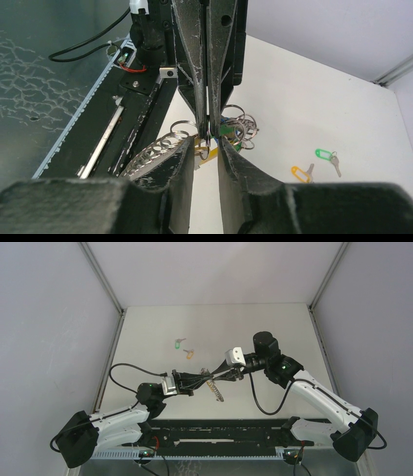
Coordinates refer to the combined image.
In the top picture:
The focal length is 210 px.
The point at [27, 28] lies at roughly 484 mm from the camera.
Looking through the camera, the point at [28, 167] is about 355 mm away.
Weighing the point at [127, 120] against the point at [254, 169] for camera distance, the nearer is the point at [254, 169].
